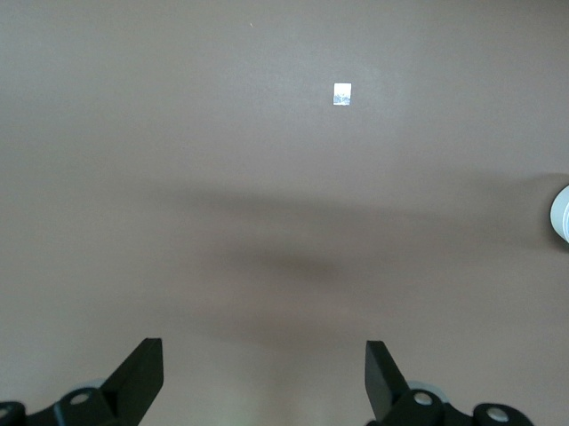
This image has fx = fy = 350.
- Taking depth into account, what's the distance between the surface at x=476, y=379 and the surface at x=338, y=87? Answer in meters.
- It's about 0.560 m.
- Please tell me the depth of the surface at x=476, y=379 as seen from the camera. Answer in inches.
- Depth: 24.1 in.
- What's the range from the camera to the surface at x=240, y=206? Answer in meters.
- Roughly 0.553 m.
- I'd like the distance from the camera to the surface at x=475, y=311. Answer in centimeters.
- That's 58.0 cm.
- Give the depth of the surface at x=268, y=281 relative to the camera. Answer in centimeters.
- Roughly 58.4 cm.
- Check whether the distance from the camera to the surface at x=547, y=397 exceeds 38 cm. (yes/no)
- yes
